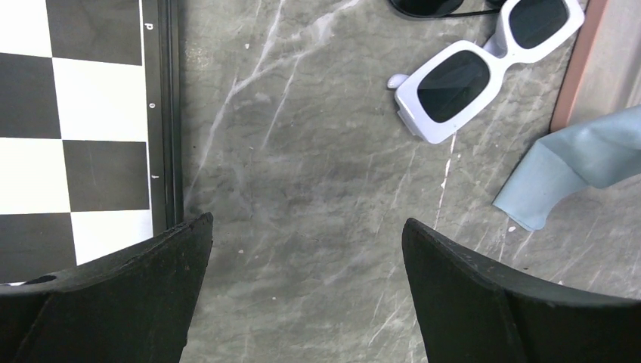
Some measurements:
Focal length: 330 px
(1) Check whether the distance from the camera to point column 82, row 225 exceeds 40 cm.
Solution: no
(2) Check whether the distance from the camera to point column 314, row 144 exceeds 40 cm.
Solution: no
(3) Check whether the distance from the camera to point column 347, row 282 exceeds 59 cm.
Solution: no
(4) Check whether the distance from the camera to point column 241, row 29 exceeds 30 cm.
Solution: no
